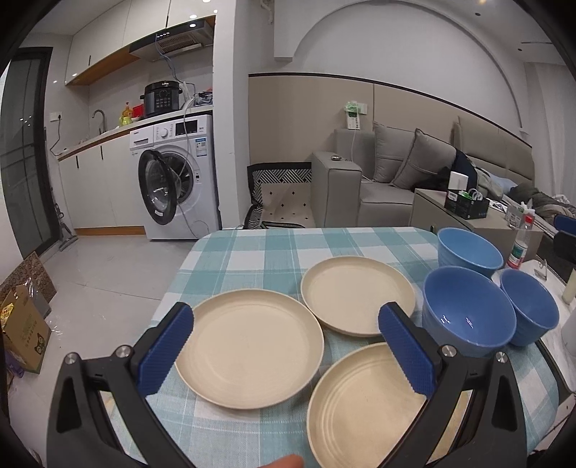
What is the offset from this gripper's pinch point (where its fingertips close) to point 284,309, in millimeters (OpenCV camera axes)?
(-3, 72, 194)

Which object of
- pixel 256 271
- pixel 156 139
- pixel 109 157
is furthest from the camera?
pixel 109 157

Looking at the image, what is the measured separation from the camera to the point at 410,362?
7.1 cm

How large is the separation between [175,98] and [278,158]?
3.217 ft

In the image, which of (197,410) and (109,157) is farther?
(109,157)

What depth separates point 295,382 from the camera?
0.719 ft

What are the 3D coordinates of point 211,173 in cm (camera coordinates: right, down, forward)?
(-46.8, -40.9, 128.0)

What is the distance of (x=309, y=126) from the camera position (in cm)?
163.3

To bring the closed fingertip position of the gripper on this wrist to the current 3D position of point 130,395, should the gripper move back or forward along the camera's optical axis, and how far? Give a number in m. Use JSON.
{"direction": "back", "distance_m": 0.090}

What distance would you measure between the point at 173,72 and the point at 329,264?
2.106 metres

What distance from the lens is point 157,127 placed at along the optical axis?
3.599 feet

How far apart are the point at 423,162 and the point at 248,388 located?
1519 millimetres

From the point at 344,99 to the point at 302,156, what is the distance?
61.8 cm

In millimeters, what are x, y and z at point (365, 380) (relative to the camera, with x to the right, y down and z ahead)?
(95, 171, 215)

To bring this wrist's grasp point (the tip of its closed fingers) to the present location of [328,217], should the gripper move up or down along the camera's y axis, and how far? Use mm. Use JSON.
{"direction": "up", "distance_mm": 152}

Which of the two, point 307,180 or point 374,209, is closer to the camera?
point 374,209

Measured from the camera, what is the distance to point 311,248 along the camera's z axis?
1.683ft

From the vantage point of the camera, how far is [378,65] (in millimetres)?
1351

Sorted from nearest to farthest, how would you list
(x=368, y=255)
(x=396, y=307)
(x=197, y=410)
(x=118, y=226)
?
(x=396, y=307) → (x=197, y=410) → (x=368, y=255) → (x=118, y=226)

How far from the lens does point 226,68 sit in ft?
3.228

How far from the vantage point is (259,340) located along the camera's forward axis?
0.283 meters

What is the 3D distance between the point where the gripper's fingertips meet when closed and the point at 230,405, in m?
0.159

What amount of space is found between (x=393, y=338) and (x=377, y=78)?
6.837 ft

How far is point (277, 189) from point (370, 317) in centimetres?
166.9

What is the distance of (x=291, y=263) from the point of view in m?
0.463

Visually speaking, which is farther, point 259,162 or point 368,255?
point 259,162

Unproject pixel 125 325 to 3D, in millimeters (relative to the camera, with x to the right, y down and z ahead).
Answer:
(-765, 409, 787)
